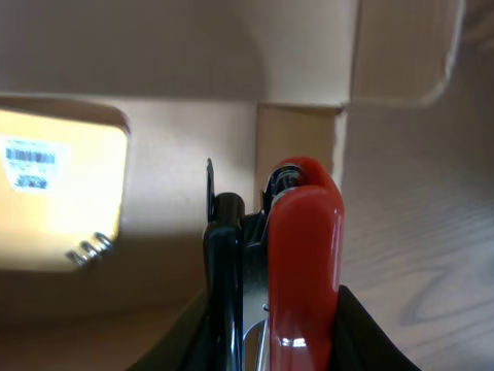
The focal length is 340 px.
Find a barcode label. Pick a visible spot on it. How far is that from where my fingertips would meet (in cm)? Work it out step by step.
Where the fingertips would meet: at (267, 304), depth ~ 9.5 cm
Barcode label: at (34, 158), depth ~ 16.3 cm
Forward = object depth - fingertip depth = 16.3 - 9.5 = 6.8 cm
Right of the fingertips ~ -11.6 cm
Down from the fingertips ~ -4.7 cm
Total distance = sqrt(forward**2 + right**2 + down**2) = sqrt(6.8**2 + (-11.6)**2 + (-4.7)**2) = 14.2 cm
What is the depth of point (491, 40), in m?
0.241
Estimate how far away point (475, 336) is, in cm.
32.6
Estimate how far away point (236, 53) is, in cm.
19.1
